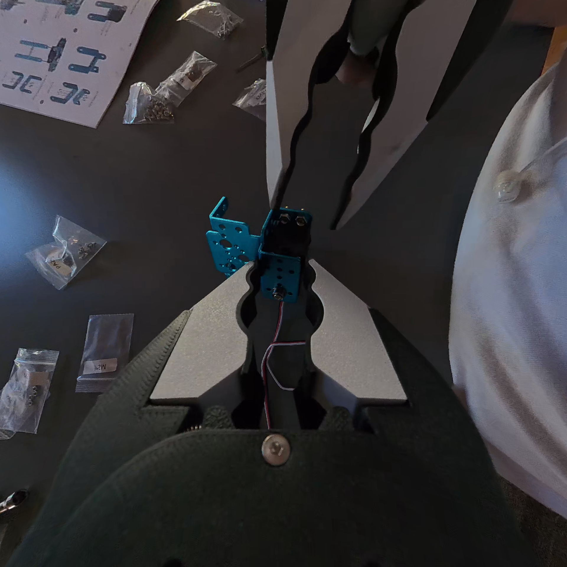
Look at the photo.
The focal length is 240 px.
Input: At what distance from the camera does the spot at [236, 68] appear? I need it in cm.
Output: Roughly 24.5 centimeters.
Input: Which has the larger distance to the camera, the spot at [422, 389] or the spot at [557, 388]?
Output: The spot at [557, 388].
Input: Looking at this photo, is the spot at [489, 100] farther from the camera than the spot at [59, 154]? Write 1 for yes and 0 for no.
Output: 0
Input: The spot at [338, 218] further away than the spot at [13, 526]? Write 1 for yes and 0 for no.
Output: 0
